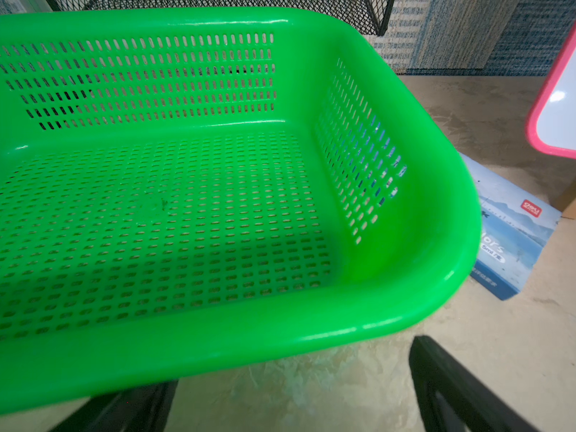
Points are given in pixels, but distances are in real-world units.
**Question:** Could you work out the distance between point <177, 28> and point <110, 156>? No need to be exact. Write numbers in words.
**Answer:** One hundred thirty-two millimetres.

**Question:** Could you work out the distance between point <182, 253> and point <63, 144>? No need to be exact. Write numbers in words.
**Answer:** One hundred ninety-one millimetres.

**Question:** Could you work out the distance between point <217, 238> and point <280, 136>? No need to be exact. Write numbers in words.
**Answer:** One hundred twenty-nine millimetres.

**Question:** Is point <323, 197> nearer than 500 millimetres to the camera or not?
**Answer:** Yes.

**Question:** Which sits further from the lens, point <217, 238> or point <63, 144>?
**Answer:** Point <63, 144>.

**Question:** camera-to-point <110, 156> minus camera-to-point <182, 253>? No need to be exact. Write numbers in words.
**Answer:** Sixty-seven millimetres.

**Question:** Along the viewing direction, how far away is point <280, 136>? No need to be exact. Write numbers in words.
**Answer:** Two hundred sixty-one millimetres.

